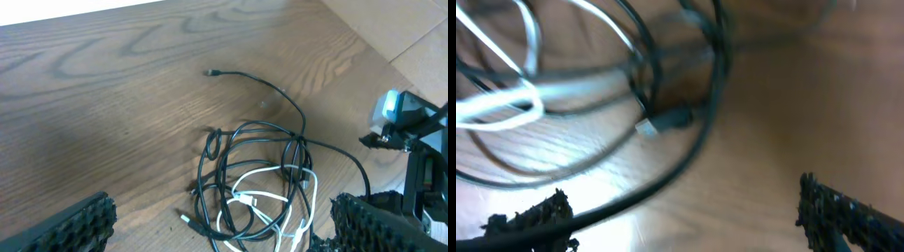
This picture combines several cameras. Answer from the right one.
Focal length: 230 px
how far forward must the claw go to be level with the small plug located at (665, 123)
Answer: about 0.088 m
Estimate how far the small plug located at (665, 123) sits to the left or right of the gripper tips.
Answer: 0.010 m to the left
